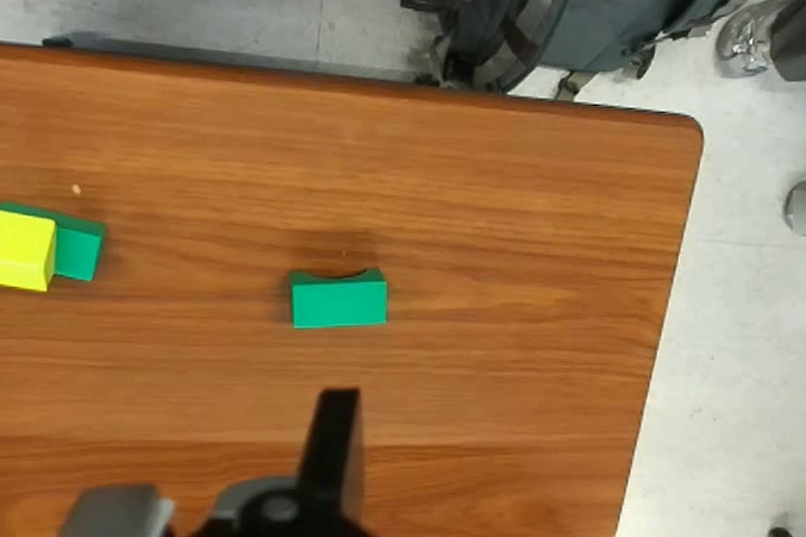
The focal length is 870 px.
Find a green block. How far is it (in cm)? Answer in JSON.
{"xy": [331, 301], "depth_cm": 53.8}
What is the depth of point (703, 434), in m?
1.53
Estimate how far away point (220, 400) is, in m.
0.58
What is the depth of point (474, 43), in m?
1.05
